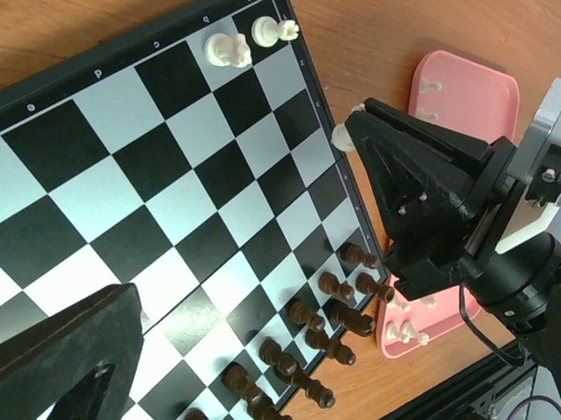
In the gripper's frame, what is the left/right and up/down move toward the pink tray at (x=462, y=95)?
To center the pink tray at (x=462, y=95) on the tool axis, the gripper moves 12.8 cm right and 7.0 cm down.
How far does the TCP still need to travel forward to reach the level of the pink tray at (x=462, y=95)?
The pink tray at (x=462, y=95): 38.3 cm.
